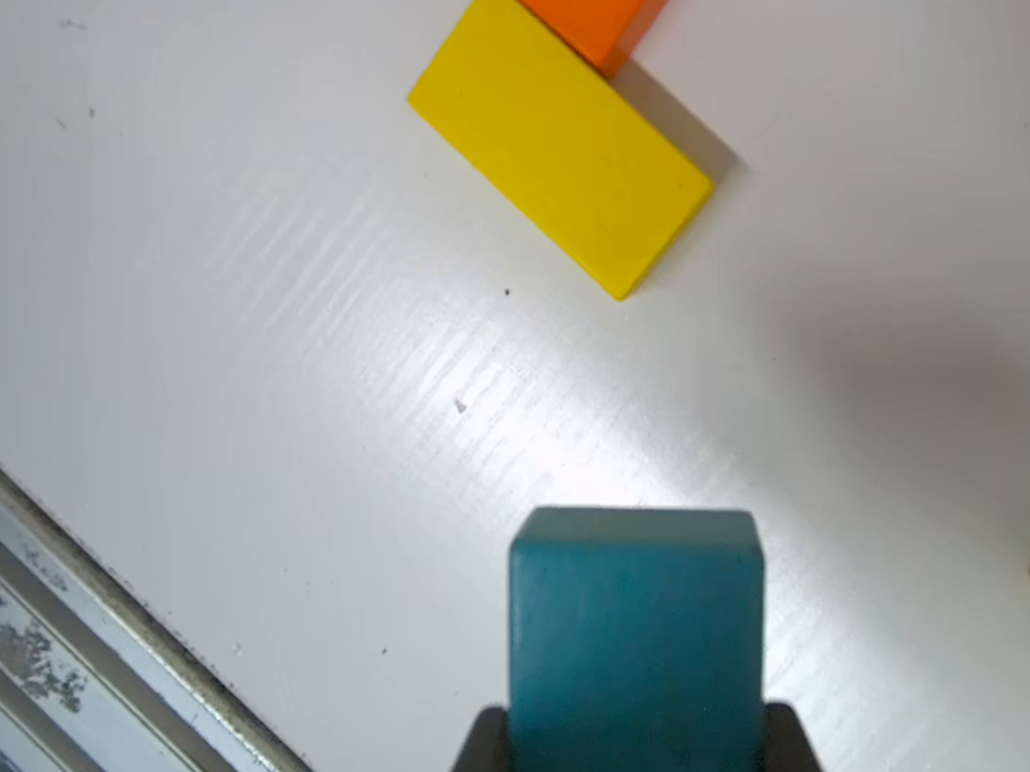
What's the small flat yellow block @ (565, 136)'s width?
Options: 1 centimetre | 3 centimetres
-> 3 centimetres
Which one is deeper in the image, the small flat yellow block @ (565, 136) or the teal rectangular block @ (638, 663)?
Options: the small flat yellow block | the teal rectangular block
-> the small flat yellow block
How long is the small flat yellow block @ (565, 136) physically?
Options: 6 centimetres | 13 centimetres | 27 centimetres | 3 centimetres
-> 6 centimetres
